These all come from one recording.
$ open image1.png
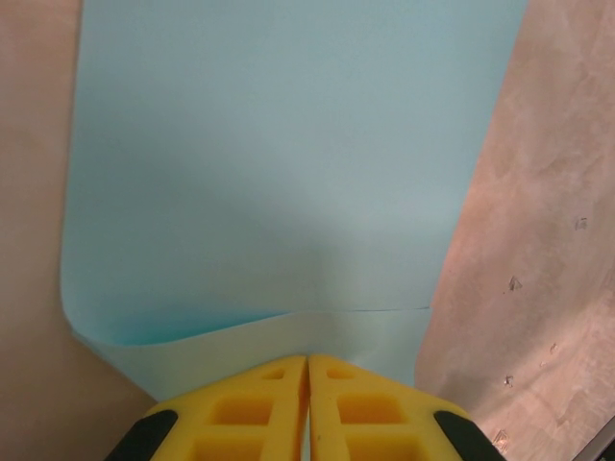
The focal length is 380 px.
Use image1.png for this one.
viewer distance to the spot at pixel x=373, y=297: 10.2 cm
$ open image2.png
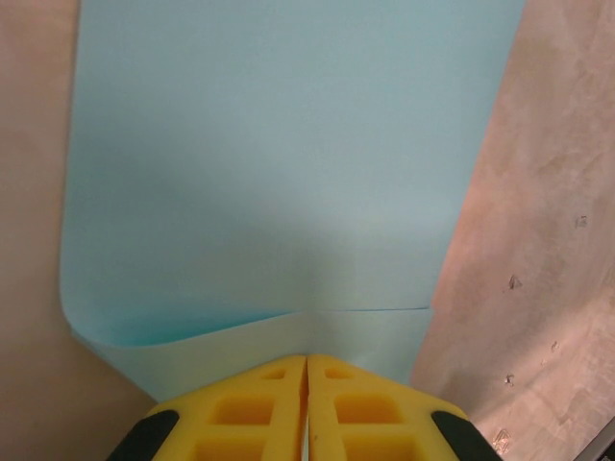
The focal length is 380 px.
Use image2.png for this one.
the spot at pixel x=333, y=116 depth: 7.7 cm
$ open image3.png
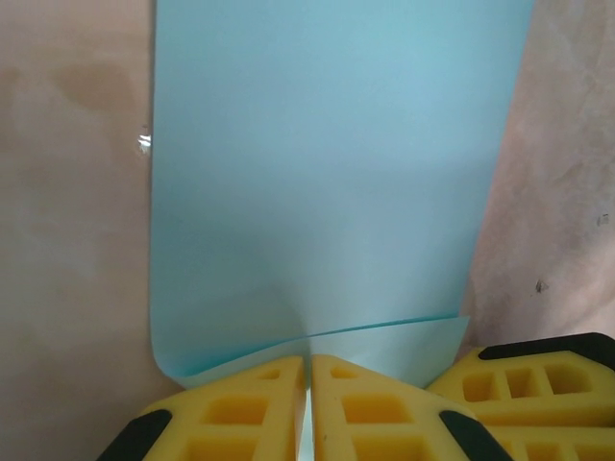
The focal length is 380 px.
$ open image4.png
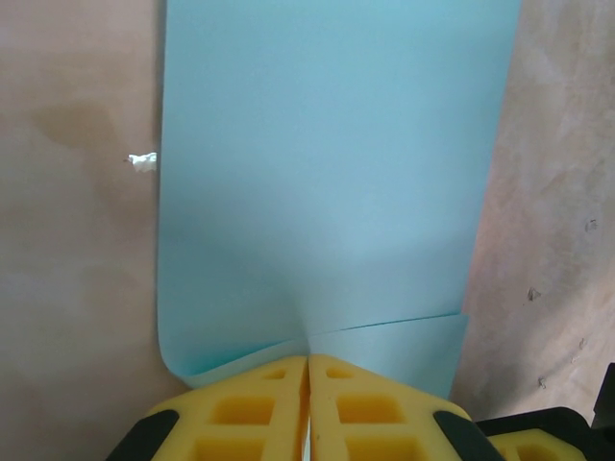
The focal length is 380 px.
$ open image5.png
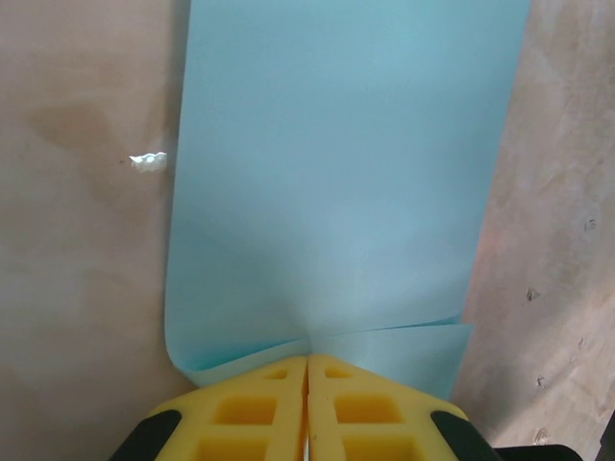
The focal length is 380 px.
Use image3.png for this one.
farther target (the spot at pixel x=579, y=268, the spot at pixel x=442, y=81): the spot at pixel x=579, y=268
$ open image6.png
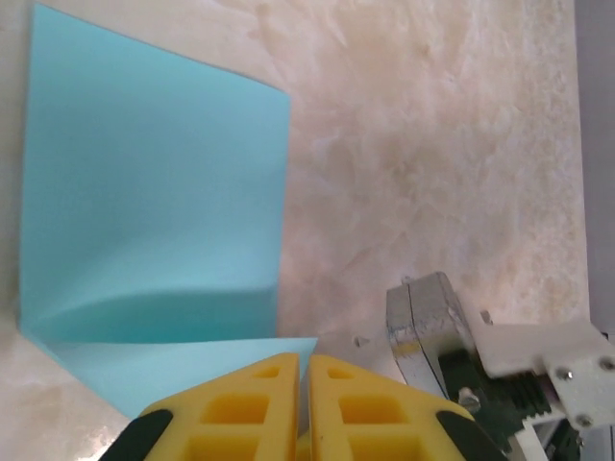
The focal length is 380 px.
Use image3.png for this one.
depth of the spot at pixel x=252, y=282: 8.1 cm
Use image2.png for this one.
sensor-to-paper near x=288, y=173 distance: 7.4 cm
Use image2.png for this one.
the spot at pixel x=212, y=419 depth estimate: 6.5 cm
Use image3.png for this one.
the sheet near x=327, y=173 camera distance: 8.3 cm
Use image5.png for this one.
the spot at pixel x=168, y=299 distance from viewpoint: 7.1 cm
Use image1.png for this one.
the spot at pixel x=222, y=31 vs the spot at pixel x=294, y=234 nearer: the spot at pixel x=222, y=31
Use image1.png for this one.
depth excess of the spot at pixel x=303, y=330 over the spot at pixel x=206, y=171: 2.5 cm
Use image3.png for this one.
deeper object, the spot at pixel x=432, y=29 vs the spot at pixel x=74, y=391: the spot at pixel x=432, y=29
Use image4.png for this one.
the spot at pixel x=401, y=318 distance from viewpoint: 11.2 cm
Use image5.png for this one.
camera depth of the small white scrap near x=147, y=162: 6.4 cm
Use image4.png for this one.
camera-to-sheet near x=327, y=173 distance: 8.6 cm
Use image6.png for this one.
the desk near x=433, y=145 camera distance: 25.8 cm
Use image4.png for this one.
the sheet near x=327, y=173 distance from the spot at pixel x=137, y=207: 4.1 cm
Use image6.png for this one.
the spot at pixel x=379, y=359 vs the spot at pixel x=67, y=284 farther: the spot at pixel x=379, y=359
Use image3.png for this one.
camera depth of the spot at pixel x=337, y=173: 8.5 cm
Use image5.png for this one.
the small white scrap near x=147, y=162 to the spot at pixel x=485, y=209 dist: 10.6 cm
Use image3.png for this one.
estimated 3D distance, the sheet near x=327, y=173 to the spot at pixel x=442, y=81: 4.2 cm
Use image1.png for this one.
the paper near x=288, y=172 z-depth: 7.5 cm
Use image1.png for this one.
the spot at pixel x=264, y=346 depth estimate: 8.4 cm
